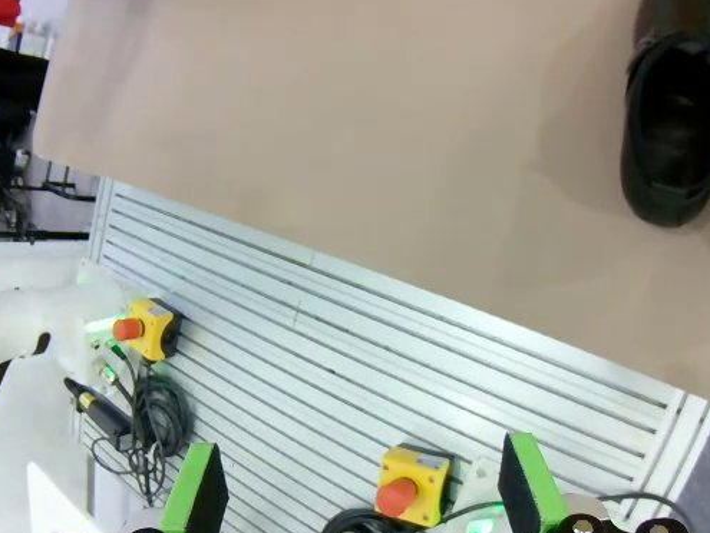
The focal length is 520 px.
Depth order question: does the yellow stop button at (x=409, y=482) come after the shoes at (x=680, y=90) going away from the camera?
yes
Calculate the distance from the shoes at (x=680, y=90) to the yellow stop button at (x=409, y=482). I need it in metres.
0.474 metres
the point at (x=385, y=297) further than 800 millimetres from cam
no
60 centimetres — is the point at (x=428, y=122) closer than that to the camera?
yes
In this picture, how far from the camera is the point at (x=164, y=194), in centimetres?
63.5 centimetres
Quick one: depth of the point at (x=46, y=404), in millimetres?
1811 millimetres
